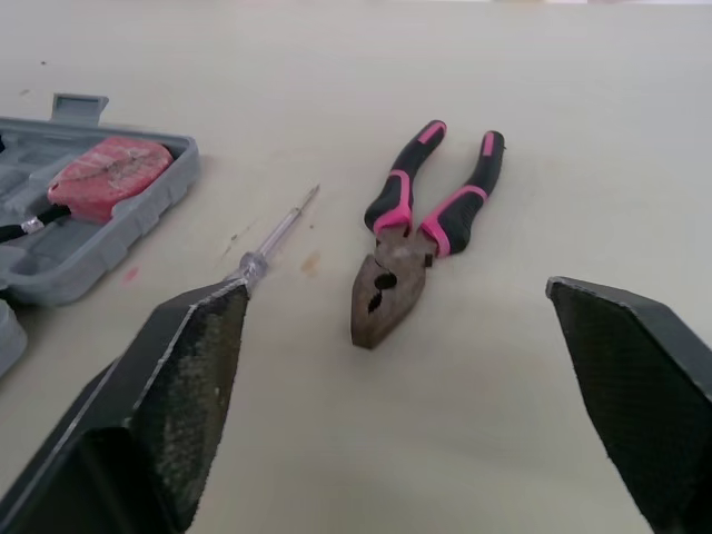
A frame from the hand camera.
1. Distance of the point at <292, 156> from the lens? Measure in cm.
Looks like 26 centimetres.
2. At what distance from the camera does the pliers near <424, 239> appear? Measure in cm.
The depth is 19 centimetres.
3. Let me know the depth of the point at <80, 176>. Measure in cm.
I'd say 23 centimetres.
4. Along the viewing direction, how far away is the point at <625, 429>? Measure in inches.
3 inches, roughly.
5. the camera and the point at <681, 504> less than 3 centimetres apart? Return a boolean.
false
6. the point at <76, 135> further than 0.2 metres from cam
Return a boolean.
true
